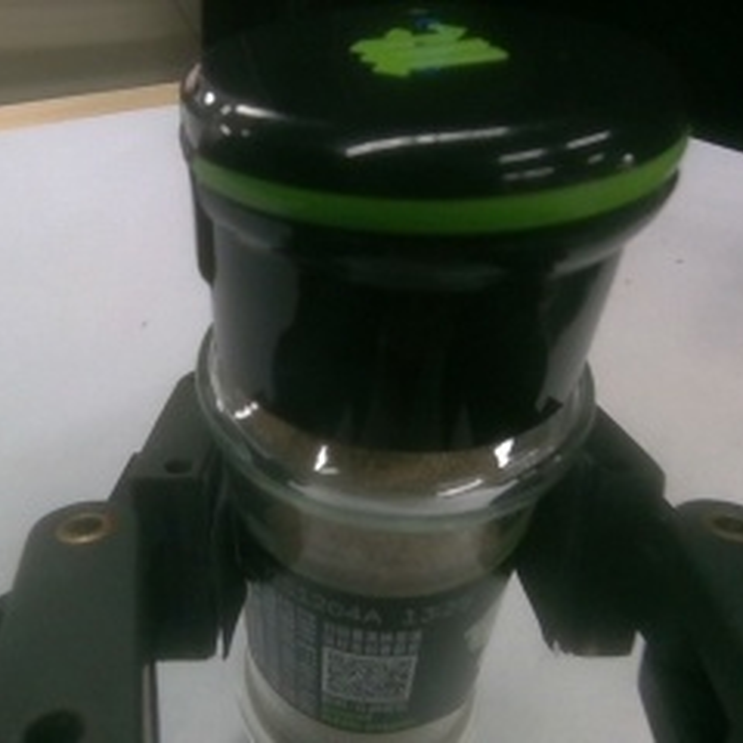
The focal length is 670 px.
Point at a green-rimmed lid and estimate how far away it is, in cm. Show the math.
Location: (416, 119)
Edge pixels: (184, 119), (682, 119)
Size in pixels = 682 − 184 = 498 px
Actual size ≈ 3.7 cm
Distance = focal length × actual size / size in pixels = 670 × 3.7 / 498 = 5.0 cm
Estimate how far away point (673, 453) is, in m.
0.22
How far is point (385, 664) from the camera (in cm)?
7.7
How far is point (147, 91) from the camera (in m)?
0.52
